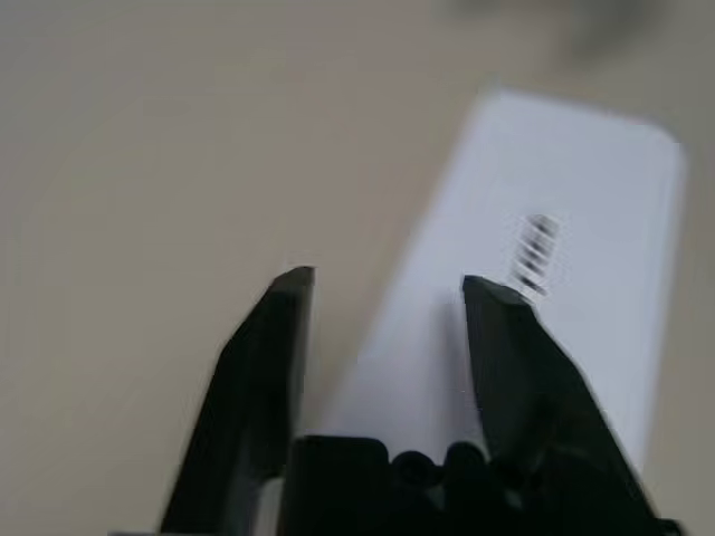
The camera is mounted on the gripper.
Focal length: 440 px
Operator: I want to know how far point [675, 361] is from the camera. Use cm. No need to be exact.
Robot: About 15 centimetres
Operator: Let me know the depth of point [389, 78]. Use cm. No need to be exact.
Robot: About 23 centimetres
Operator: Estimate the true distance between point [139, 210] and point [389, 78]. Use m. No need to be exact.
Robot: About 0.14 metres
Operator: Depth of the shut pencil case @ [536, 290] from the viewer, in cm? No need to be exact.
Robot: About 16 centimetres
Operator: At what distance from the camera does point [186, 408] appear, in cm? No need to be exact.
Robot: About 16 centimetres
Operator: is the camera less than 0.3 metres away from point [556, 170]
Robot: Yes
